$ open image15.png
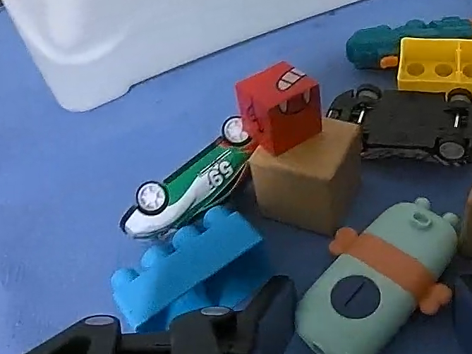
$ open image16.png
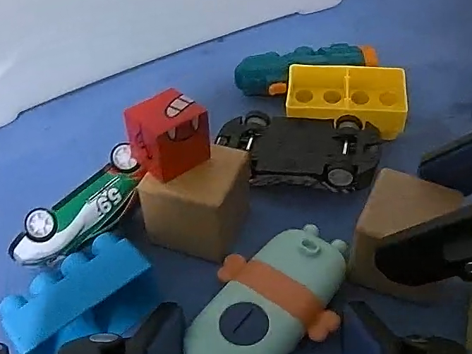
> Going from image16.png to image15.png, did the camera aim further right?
no
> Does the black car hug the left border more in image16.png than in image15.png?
yes
